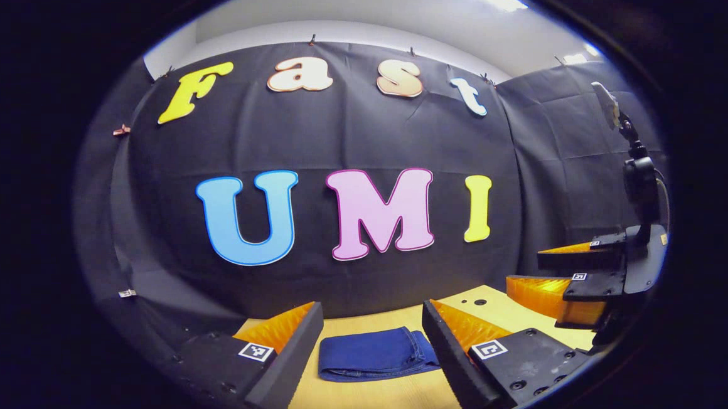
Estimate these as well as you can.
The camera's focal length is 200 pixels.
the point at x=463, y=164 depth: 53.5cm.
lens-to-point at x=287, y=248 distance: 43.1cm.
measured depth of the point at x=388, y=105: 47.2cm.
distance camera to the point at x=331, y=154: 44.1cm.
